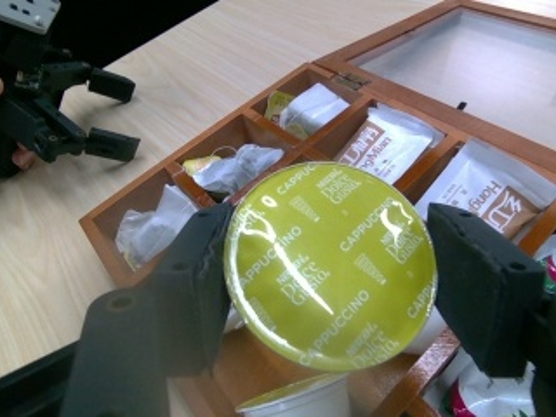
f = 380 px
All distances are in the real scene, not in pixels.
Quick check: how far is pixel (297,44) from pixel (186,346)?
38.8 centimetres.

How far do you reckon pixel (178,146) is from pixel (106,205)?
12.0 centimetres.

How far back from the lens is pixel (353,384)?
18.9 centimetres.

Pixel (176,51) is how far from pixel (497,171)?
39.1 centimetres.

